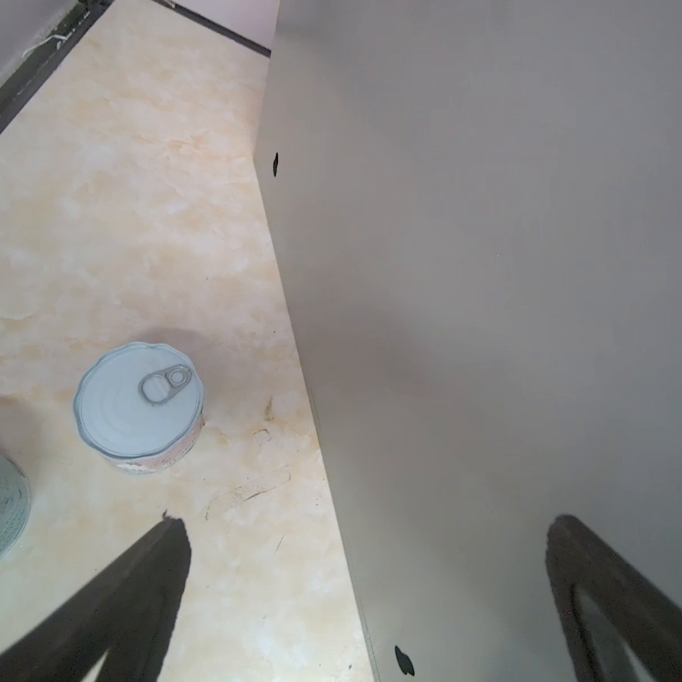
How much do the fingers need to go left or right to get in line with the small can at (140, 391) (m)?

Left 0.14 meters.

if the hand moves 0.2 meters straight ahead, does it still fall short of the small can at (140, 391)

No.

